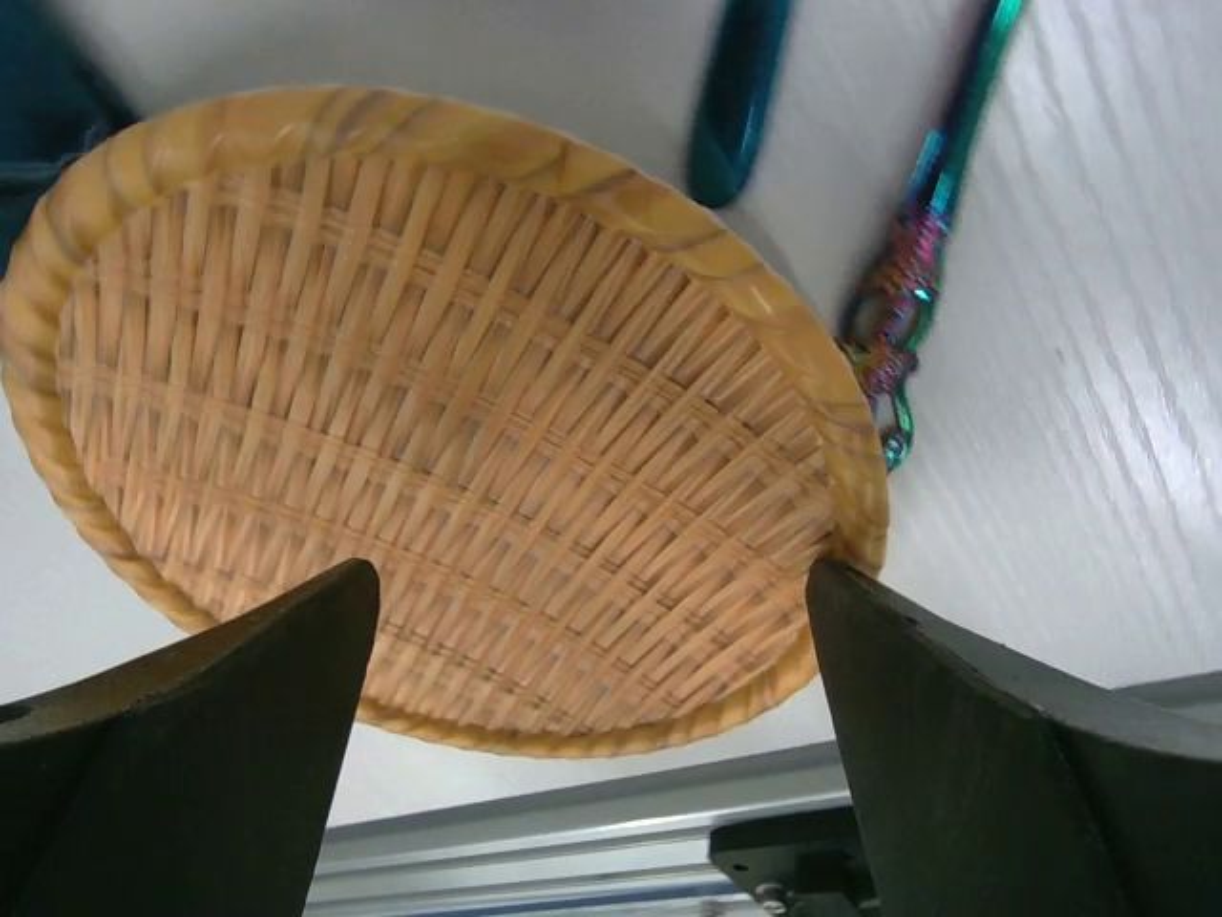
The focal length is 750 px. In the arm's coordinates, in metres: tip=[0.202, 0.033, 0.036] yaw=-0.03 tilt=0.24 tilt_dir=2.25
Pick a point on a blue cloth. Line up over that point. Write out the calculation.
Blue cloth: at (62, 106)
Spot straight below the gripper: (605, 511)
Error right in the image ≈ -0.096 m
Error up in the image ≈ 0.075 m
Image right, in the arm's axes = (cos(yaw), sin(yaw)) = (cos(-0.03), sin(-0.03)) = (1.000, -0.030)
Image up, in the arm's axes = (-sin(yaw), cos(yaw)) = (0.030, 1.000)
Move = error right × image right + error up × image up = -0.096 × (1.000, -0.030) + 0.075 × (0.030, 1.000) = (-0.094, 0.078) m
Goal = tip + move = (0.202, 0.033) + (-0.094, 0.078) = (0.108, 0.111) m
Length of the move = √((-0.094)² + 0.078²) = 0.122 m
Lined up before moving (within 0.02 m)? 0.122 ≥ 0.02, so no
